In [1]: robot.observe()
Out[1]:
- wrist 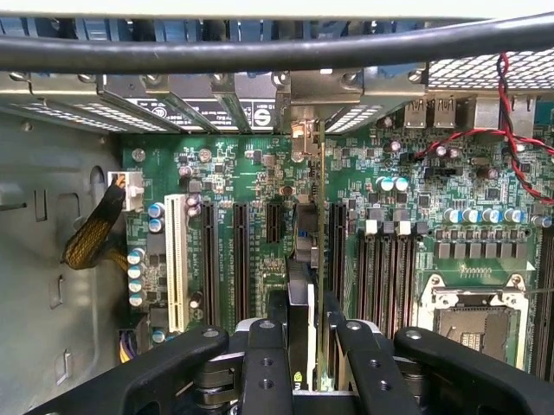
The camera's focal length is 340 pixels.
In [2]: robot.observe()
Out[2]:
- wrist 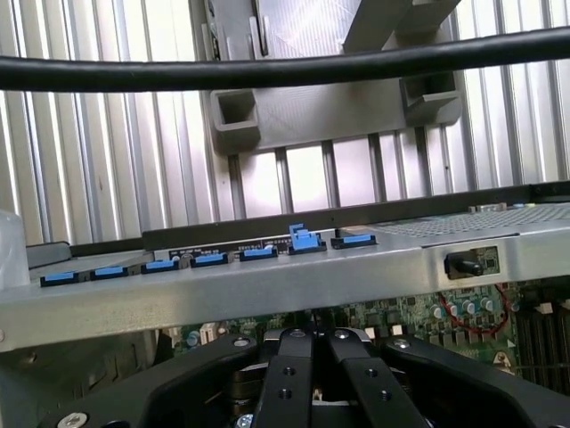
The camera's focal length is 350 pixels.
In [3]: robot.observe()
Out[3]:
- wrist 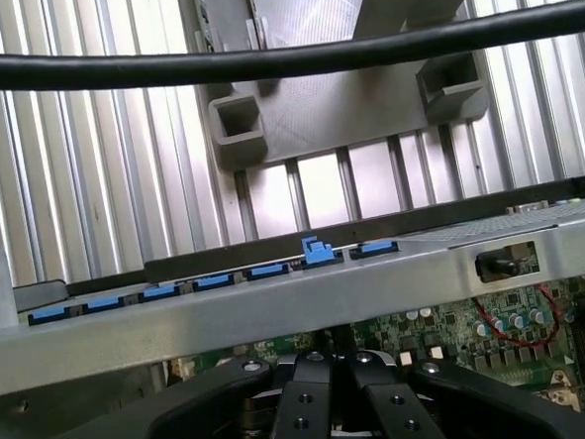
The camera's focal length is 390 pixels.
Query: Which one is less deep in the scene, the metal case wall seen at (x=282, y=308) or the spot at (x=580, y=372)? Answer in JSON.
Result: {"answer": "metal case wall seen at (x=282, y=308)"}
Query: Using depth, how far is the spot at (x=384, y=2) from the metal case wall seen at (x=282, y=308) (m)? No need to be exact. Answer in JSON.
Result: {"answer_m": 0.20}
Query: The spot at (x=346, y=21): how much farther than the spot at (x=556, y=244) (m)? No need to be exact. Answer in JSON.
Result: {"answer_m": 0.17}
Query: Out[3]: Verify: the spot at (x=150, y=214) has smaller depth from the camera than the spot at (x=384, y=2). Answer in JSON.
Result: {"answer": false}
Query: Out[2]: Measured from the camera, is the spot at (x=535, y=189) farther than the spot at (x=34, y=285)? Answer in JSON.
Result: {"answer": true}
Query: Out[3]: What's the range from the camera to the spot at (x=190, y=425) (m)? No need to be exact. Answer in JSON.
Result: {"answer_m": 0.09}
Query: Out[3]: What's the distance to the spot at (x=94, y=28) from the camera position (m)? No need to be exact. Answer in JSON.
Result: {"answer_m": 0.30}
